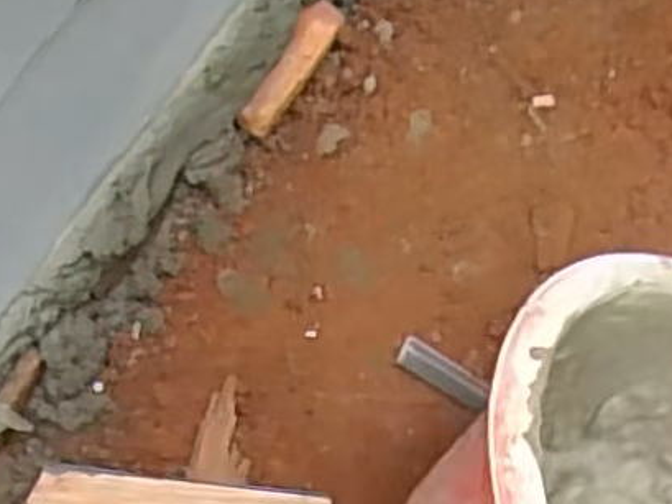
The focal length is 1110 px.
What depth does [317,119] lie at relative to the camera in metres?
0.80

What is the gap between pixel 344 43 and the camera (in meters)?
0.81

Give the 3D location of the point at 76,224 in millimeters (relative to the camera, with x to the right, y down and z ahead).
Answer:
(-164, -17, 709)

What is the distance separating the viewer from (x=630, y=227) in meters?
0.80

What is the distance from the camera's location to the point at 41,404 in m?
0.77

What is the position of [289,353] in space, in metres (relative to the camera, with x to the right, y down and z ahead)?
(-0.032, 0.072, 0.778)

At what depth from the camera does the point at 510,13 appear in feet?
2.78

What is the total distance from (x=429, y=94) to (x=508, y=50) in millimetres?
77

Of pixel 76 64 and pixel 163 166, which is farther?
pixel 163 166

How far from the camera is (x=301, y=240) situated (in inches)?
31.40

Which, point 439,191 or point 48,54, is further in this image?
point 439,191

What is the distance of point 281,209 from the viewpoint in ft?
2.62

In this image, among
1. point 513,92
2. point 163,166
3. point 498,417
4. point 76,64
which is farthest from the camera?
point 513,92

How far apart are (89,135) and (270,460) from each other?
0.27 meters

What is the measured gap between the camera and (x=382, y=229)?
808 mm

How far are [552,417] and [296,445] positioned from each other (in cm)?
18.8

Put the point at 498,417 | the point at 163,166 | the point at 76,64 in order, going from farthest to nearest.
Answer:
the point at 163,166, the point at 76,64, the point at 498,417

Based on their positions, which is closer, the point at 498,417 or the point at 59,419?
the point at 498,417

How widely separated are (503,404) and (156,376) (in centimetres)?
33.4

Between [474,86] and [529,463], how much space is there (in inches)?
15.69

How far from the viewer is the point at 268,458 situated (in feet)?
2.59

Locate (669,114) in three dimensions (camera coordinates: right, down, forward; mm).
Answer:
(250, -103, 830)

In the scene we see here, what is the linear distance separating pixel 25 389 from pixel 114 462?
0.284ft
